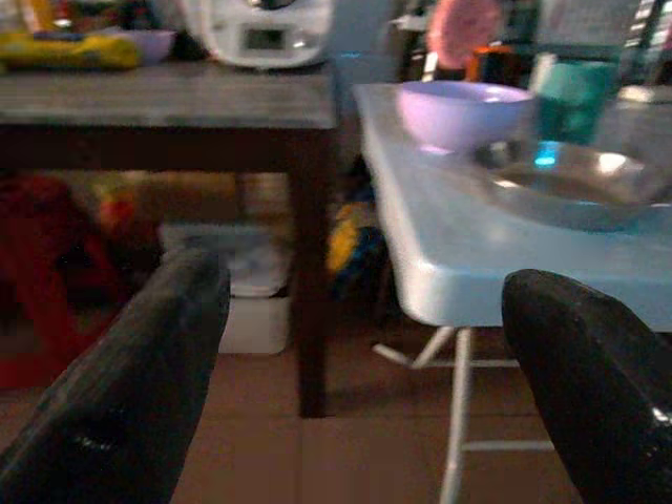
### How far are the surface at (259, 77) and the surface at (8, 60) from each other?
~49.8 cm

### Can you estimate how far the surface at (13, 79) is from the surface at (311, 478)?
~97.6 cm

### Between the surface at (318, 293) and the plate located at (571, 179), which is at greater depth?
the surface at (318, 293)

### Estimate how far from the lens the surface at (311, 478) is.
~88.7 cm

### Let me check the distance from the plate located at (571, 179) to the surface at (382, 488).
~73.9 cm

### Estimate how far from the lens the surface at (259, 77) is.
~88.0 cm

